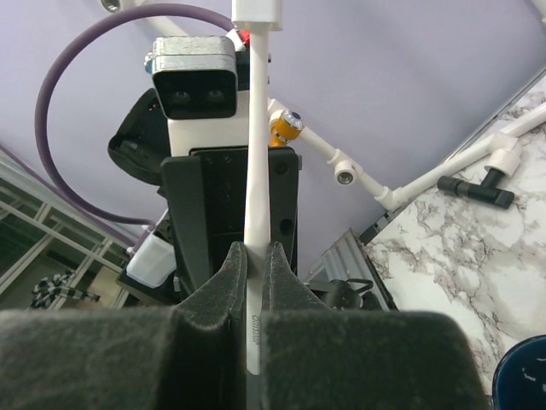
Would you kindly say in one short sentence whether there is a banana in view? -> No, there is no banana in view.
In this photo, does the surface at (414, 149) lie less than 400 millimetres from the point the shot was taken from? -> nope
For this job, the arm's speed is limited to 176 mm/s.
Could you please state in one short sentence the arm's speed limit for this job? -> The arm's speed limit is 176 mm/s.
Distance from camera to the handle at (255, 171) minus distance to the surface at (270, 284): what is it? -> 36 millimetres
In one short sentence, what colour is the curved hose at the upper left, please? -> The curved hose is purple.
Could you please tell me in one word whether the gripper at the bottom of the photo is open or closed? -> Closed
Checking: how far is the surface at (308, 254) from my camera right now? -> 773 millimetres
